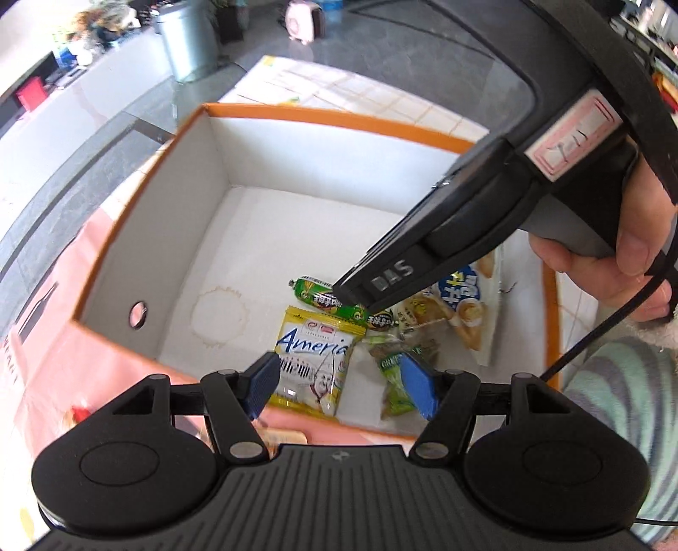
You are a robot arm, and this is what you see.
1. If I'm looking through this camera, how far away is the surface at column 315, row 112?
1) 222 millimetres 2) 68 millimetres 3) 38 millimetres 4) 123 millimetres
1) 222 millimetres
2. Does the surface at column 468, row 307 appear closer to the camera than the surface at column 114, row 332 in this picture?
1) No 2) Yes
1) No
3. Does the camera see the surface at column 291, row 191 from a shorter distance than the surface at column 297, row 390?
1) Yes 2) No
2) No
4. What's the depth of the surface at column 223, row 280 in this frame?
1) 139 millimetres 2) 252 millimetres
2) 252 millimetres
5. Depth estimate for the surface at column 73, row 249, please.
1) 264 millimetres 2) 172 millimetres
1) 264 millimetres
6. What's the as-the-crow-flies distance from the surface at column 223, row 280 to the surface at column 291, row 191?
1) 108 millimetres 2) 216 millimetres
1) 108 millimetres
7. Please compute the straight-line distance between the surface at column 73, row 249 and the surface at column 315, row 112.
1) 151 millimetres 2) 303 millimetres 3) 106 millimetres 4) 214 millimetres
2) 303 millimetres
